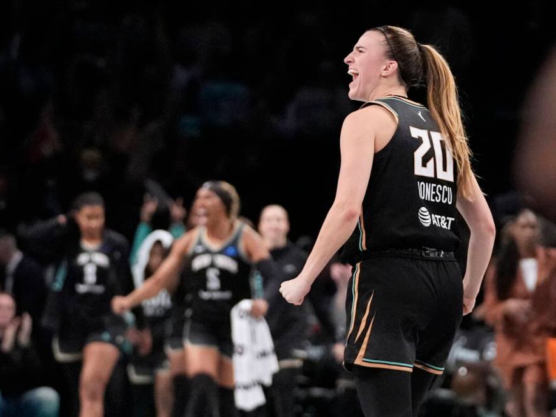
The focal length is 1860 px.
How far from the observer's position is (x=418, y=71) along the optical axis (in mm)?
6351

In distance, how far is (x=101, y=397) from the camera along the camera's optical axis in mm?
16189

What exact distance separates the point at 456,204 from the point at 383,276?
0.65 metres

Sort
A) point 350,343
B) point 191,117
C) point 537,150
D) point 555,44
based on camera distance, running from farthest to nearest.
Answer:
point 191,117, point 350,343, point 555,44, point 537,150

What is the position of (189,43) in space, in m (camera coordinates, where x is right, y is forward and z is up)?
(-1.09, 22.91, 2.04)

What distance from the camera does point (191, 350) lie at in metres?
14.6

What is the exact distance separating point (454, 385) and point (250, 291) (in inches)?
92.9

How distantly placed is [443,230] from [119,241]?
1118 cm

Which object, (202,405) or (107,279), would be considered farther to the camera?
(107,279)

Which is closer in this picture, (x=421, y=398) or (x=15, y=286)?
(x=421, y=398)

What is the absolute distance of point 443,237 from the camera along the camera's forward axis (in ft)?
19.9

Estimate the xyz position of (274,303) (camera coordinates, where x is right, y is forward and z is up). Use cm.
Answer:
(-3, 1582, -80)

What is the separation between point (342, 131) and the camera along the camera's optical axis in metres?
5.92

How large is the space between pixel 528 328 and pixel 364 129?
383 inches

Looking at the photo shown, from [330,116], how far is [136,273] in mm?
3207

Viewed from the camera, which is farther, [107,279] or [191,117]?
[191,117]

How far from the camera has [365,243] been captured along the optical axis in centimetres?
599

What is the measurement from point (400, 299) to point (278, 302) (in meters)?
10.3

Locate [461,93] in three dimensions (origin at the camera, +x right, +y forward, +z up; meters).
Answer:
(1.83, 18.55, 1.15)

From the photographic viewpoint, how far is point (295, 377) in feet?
53.0

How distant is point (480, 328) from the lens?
1758cm

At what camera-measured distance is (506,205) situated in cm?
1656

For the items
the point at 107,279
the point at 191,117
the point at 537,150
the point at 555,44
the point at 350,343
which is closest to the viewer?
the point at 537,150
